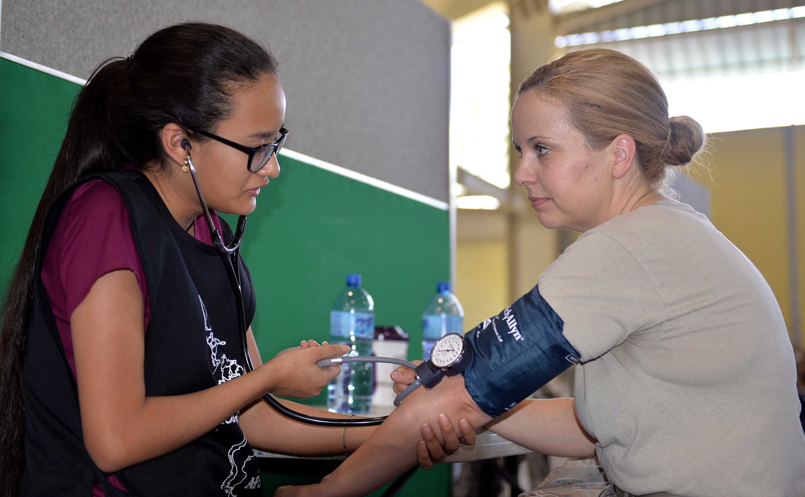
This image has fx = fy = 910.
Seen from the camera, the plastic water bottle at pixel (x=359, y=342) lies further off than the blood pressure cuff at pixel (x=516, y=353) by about 68 cm.
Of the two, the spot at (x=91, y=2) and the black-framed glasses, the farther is the spot at (x=91, y=2).
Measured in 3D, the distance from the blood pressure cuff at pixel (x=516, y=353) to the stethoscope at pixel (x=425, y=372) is 14 cm.
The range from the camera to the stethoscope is 107 cm.
